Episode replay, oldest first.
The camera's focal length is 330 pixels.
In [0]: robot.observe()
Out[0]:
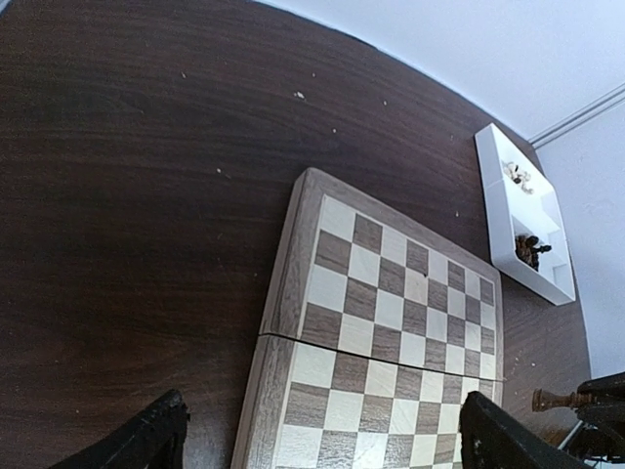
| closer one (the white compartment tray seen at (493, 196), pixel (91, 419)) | pixel (91, 419) |
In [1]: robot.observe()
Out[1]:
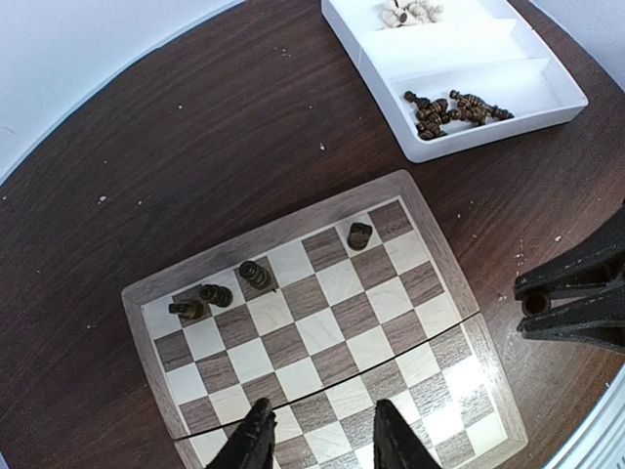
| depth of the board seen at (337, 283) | 26.3 centimeters |
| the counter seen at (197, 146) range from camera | 32.5 centimeters |
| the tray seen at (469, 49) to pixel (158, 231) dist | 43.6 centimeters |
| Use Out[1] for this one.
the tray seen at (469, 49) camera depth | 35.4 centimeters |
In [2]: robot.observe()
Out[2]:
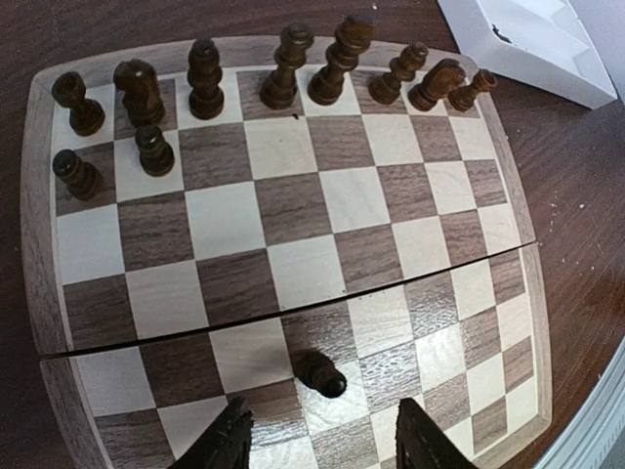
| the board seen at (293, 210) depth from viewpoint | 14.4 centimeters |
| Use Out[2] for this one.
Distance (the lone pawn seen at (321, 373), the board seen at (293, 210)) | 7.0 centimeters |
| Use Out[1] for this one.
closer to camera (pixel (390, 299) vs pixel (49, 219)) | pixel (390, 299) |
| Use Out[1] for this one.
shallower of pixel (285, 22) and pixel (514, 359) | pixel (514, 359) |
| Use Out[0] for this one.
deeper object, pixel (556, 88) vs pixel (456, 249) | pixel (556, 88) |
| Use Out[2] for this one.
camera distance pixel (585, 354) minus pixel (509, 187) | 4.8 centimeters |
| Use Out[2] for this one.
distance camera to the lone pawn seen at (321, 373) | 12.1 centimeters |
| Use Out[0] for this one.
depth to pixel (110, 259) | 19.2 centimeters |
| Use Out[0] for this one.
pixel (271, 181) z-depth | 28.0 centimeters |
